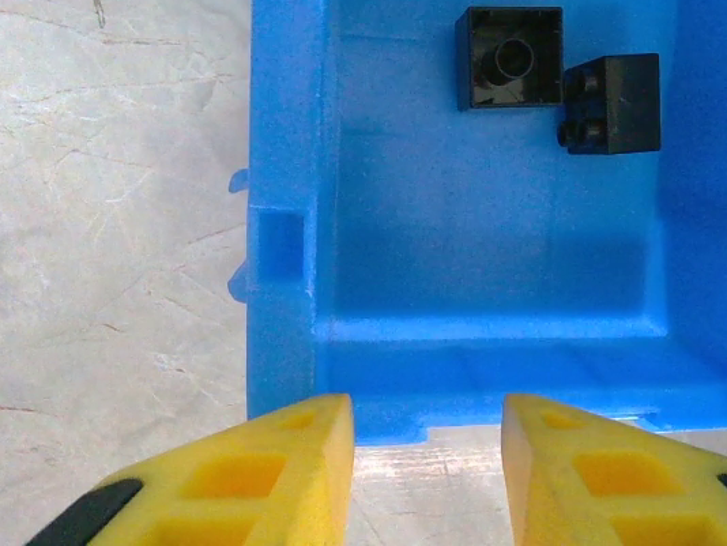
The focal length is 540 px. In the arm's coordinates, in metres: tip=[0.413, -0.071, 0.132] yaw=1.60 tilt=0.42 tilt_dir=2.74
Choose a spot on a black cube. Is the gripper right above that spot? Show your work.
Black cube: pixel (509, 48)
Going straight down, the gripper lands at: (372, 295)
Error right in the image ~ 0.043 m
Error up in the image ~ 0.085 m
Image right, in the arm's axes = (cos(yaw), sin(yaw)) = (cos(1.60), sin(1.60)) = (-0.029, 1.000)
Image up, in the arm's axes = (-sin(yaw), cos(yaw)) = (-1.000, -0.029)
Move = error right * image right + error up * image up = 0.043 * (-0.029, 1.000) + 0.085 * (-1.000, -0.029) = (-0.086, 0.041) m
Target = tip + move = (0.413, -0.071) + (-0.086, 0.041) = (0.327, -0.030) m
Length of the move = sqrt((-0.086)**2 + 0.041**2) = 0.095 m
Lined up (within 0.02 m)? 0.095 >= 0.02, so no
